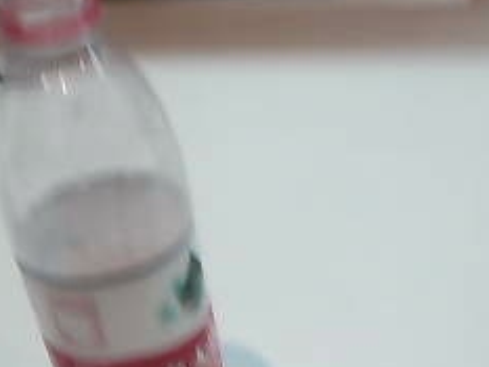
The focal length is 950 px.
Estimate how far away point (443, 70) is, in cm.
64.3
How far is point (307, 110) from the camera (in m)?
0.624
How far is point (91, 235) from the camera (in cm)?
30.5
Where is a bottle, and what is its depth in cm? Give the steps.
Pixel: (93, 193)
Opposite edges: (13, 244), (189, 207)
Apparent size = √((189 - 13)² + (244 - 207)²) = 180 px
Real size ≈ 6.0 cm
Distance = focal length × real size / apparent size = 950 × 6.0 / 180 = 31.7 cm
